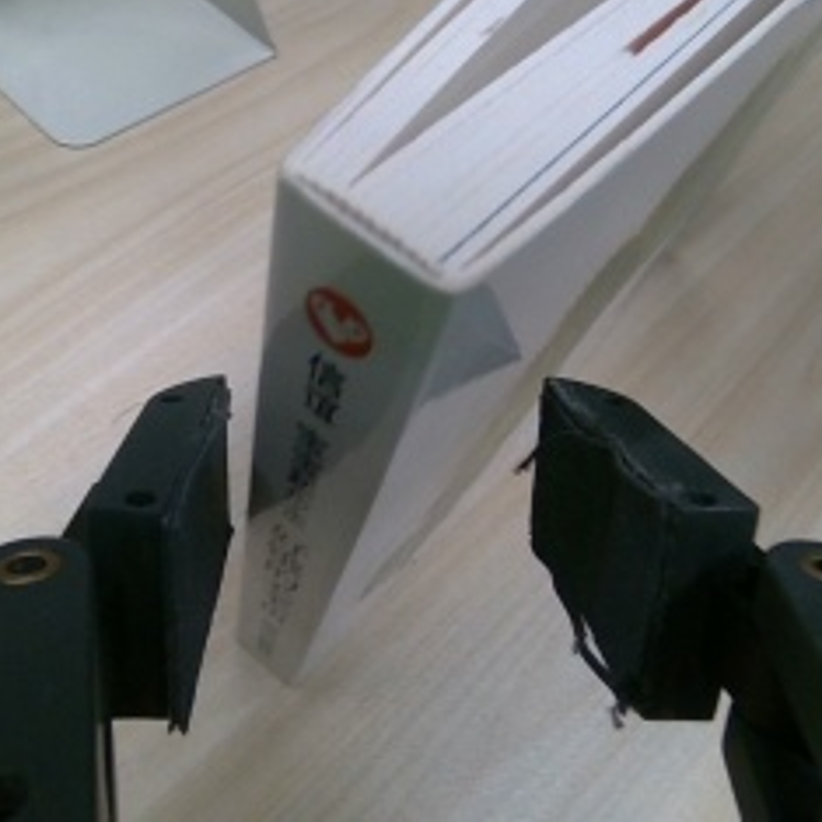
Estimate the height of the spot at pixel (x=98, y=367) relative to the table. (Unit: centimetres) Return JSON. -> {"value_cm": 0}
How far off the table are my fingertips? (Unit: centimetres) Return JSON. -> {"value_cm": 7}
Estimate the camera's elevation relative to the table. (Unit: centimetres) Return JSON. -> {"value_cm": 17}
